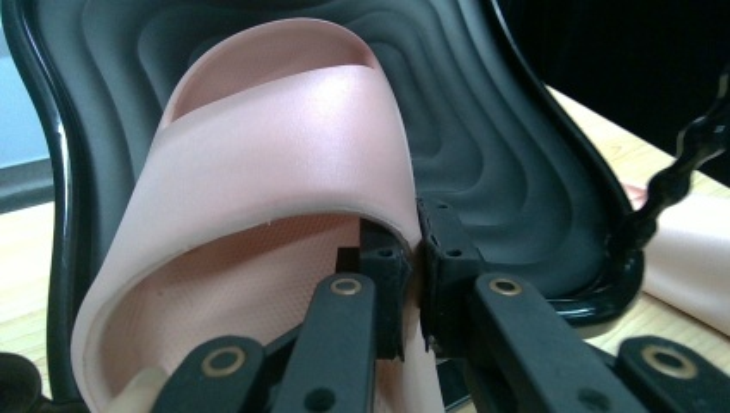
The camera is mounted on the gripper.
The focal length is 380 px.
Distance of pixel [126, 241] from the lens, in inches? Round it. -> 4 inches
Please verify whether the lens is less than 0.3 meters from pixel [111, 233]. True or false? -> True
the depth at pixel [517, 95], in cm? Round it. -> 24 centimeters
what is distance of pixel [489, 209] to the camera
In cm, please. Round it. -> 22 centimeters
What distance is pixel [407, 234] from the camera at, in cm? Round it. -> 9 centimeters
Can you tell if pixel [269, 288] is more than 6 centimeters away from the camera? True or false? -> True
